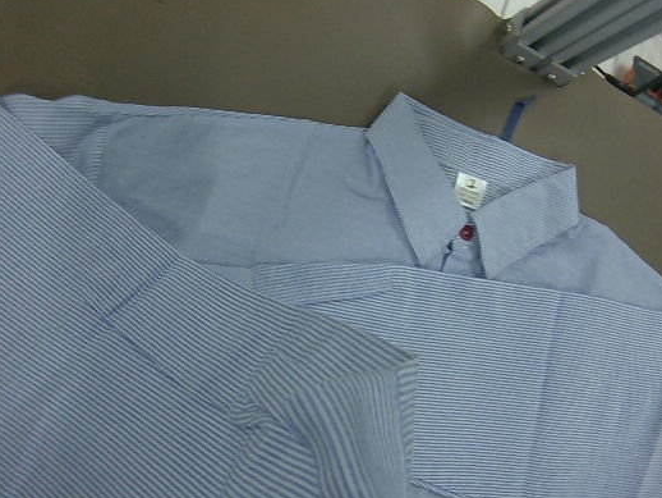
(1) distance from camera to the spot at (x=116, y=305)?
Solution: 0.373 meters.
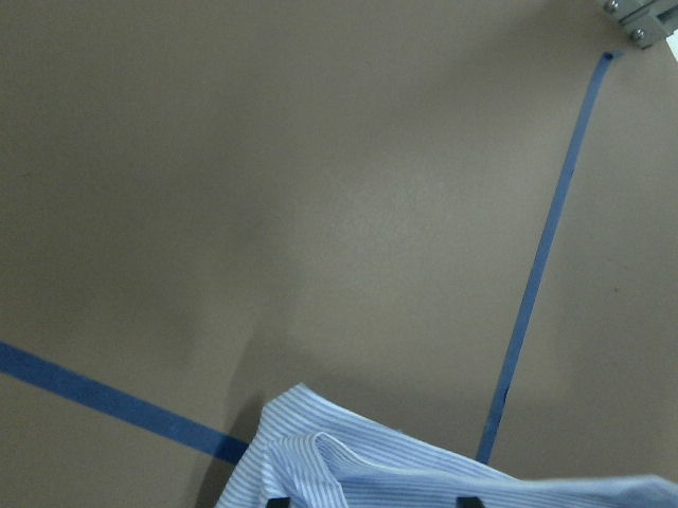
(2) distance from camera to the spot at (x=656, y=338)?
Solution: 0.355 meters.
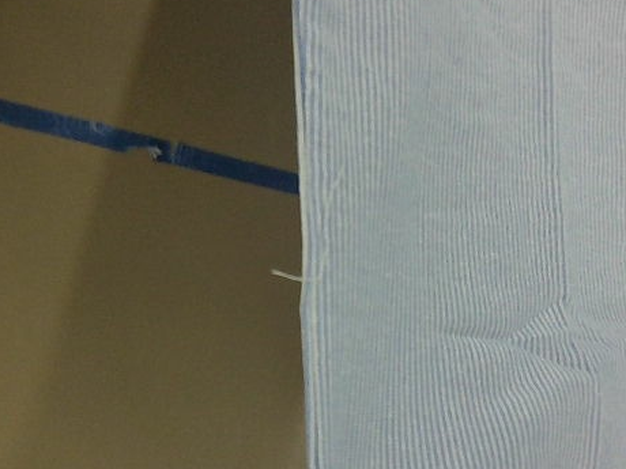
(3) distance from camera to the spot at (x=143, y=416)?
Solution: 0.295 meters.
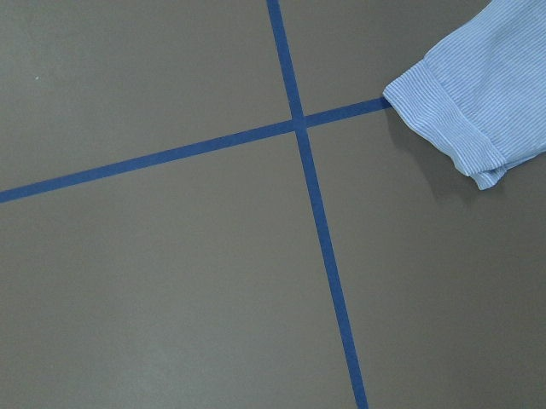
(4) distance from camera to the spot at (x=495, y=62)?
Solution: 0.316 meters.
